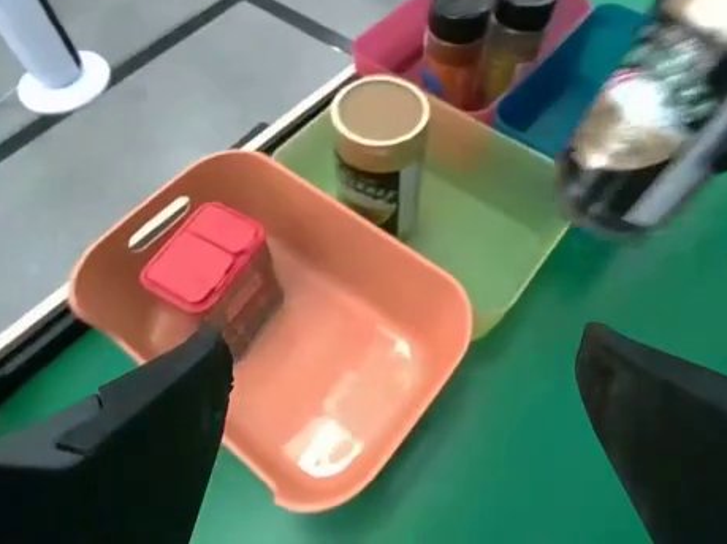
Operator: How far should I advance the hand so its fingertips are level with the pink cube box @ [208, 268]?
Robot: Approx. 0.166 meters.
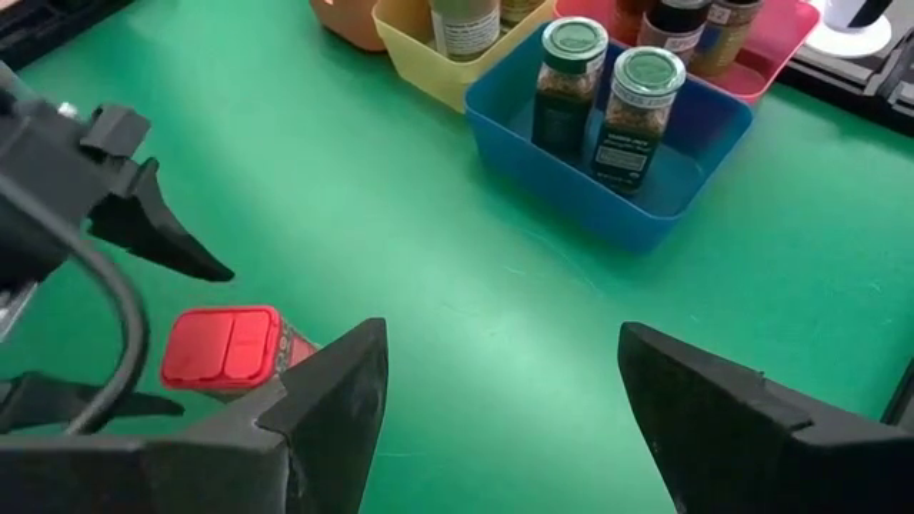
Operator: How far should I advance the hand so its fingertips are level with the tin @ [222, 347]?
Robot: Approx. 0.131 meters.
